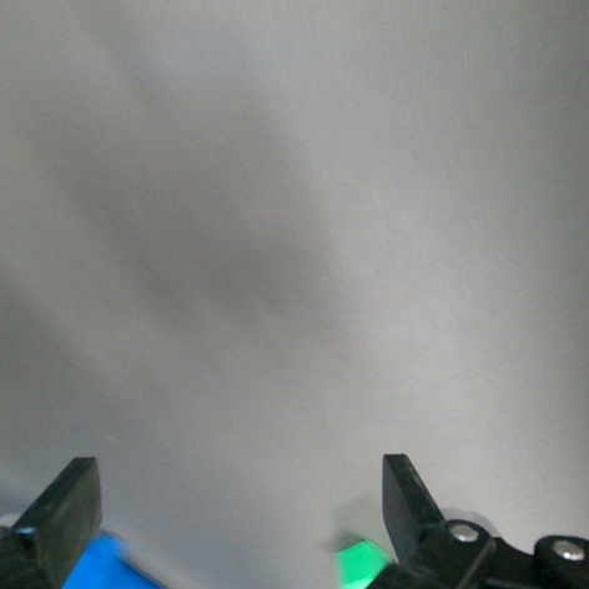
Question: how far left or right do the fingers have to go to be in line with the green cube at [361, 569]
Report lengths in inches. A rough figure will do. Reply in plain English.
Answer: Just about 4 inches right.

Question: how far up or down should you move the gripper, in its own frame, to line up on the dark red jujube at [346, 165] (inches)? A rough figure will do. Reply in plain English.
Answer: I can't find the dark red jujube in this picture.

